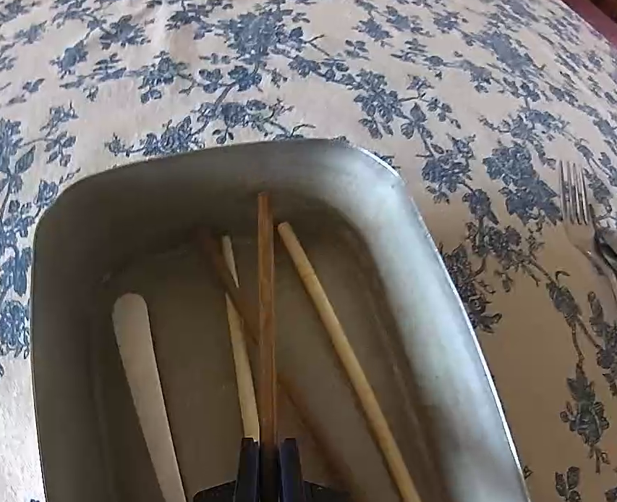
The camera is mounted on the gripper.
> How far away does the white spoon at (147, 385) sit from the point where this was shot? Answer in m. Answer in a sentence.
The estimated depth of the white spoon at (147, 385) from the camera is 0.147m.
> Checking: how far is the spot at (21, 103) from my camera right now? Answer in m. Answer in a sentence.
From the lens, the spot at (21, 103) is about 0.239m away.
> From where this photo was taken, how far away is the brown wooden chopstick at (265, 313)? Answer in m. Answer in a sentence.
The brown wooden chopstick at (265, 313) lies at roughly 0.151m from the camera.
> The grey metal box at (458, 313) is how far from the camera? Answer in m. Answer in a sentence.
The camera is separated from the grey metal box at (458, 313) by 0.125m.
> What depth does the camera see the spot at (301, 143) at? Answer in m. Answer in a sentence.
The spot at (301, 143) appears at a camera distance of 0.155m.
